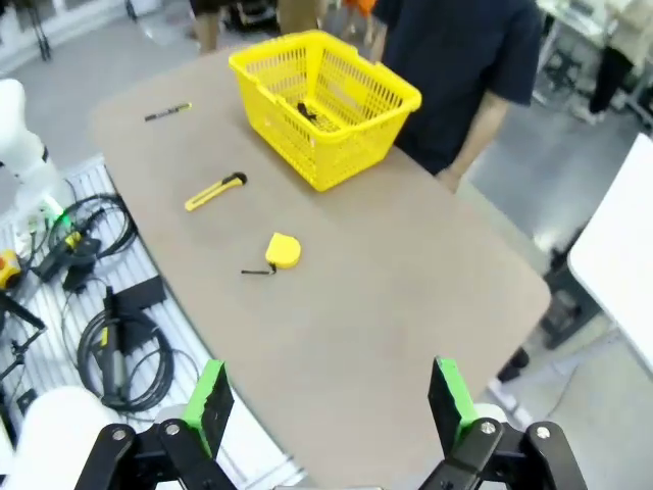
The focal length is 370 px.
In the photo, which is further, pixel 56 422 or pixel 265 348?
pixel 265 348

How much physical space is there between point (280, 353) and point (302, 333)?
51 mm

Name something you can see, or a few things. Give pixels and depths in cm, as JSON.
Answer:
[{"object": "basket", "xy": [322, 102], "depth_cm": 89.1}, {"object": "tape measure", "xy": [284, 251], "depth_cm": 65.4}]

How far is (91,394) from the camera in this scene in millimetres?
290

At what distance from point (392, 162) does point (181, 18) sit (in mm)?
3135

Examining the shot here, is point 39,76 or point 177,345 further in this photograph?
point 39,76

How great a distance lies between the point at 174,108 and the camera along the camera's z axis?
34.50 inches

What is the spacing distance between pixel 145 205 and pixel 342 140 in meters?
0.429

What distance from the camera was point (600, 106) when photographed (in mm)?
2614

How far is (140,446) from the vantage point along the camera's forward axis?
0.087m

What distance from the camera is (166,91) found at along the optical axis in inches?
36.31

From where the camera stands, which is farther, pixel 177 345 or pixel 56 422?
pixel 177 345

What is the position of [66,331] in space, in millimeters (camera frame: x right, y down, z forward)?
(-594, 172, 690)

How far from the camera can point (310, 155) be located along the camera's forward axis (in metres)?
0.669

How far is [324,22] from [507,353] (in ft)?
11.189

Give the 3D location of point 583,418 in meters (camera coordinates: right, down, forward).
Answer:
(1.278, 0.809, 1.410)

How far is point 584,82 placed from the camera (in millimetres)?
3135

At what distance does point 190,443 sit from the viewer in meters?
0.087
